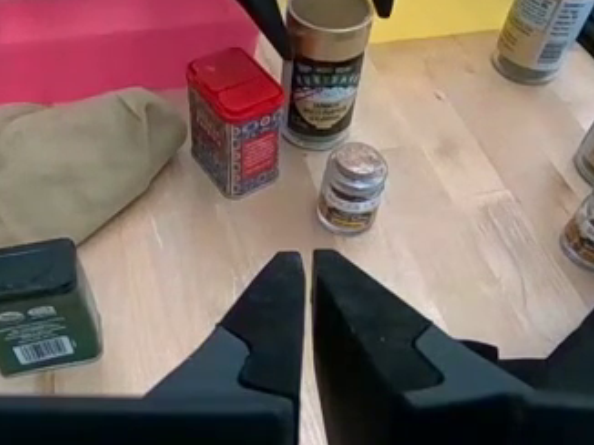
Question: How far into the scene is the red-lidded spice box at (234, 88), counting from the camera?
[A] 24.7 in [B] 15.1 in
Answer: B

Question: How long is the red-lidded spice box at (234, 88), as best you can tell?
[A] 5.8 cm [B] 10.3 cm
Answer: B

